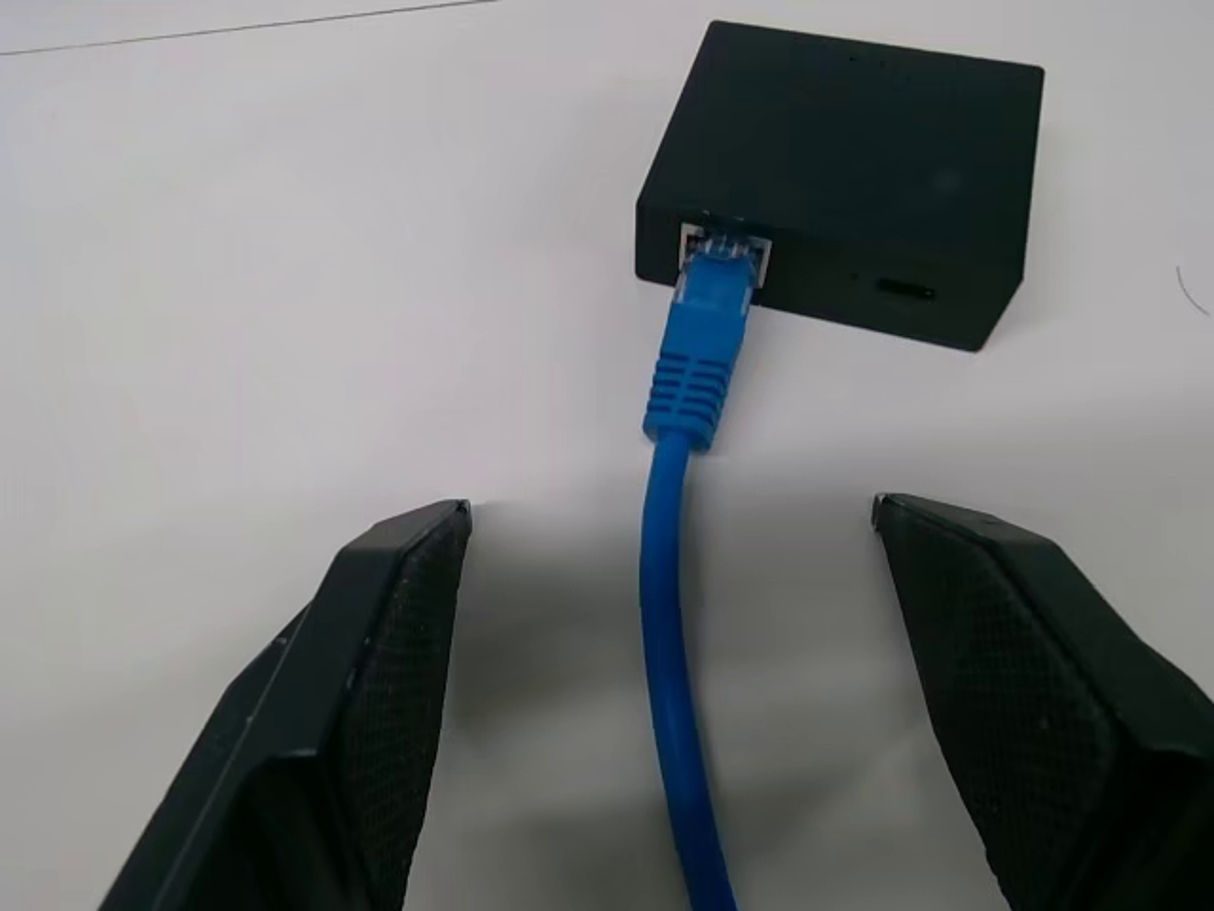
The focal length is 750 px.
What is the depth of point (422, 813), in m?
0.075
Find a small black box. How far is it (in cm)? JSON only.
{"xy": [879, 160], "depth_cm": 11.5}
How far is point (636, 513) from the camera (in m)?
0.108
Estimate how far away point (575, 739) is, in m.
0.095
